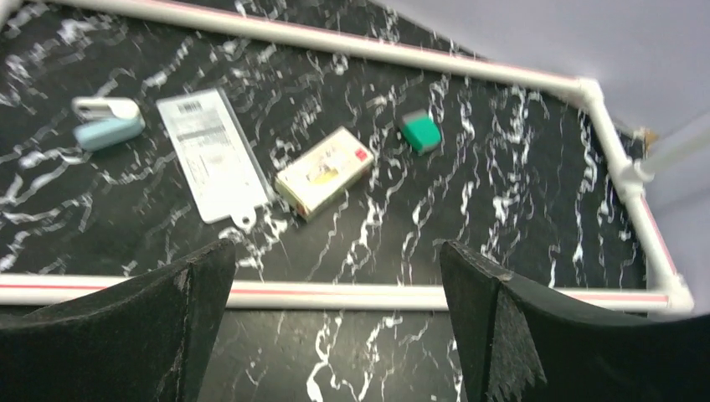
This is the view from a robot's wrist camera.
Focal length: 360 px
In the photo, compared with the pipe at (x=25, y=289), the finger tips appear higher.
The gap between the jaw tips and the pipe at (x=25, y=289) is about 32 centimetres.
